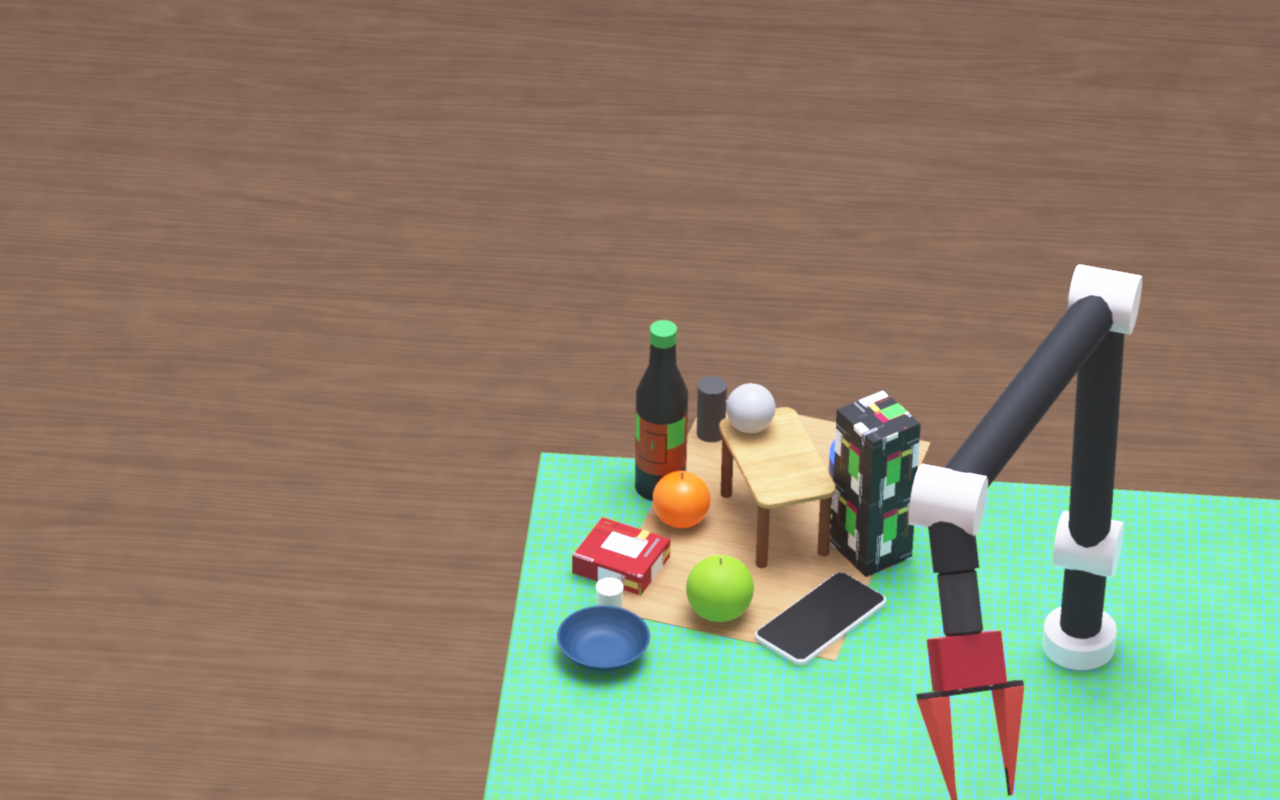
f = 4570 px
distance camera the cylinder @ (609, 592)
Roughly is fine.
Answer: It's about 17 feet away.
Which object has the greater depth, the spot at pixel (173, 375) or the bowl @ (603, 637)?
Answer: That's the spot at pixel (173, 375).
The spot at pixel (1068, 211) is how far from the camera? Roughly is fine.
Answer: The depth is 24 feet.
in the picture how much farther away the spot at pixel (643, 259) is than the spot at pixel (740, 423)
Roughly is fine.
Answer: Something like 7 feet.
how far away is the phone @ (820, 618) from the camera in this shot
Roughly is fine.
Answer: Depth: 17 feet.
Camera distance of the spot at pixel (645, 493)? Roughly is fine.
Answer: I'd say 17 feet.
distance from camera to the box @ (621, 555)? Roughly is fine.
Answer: Depth: 17 feet.
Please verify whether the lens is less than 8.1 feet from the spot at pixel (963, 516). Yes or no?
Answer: no
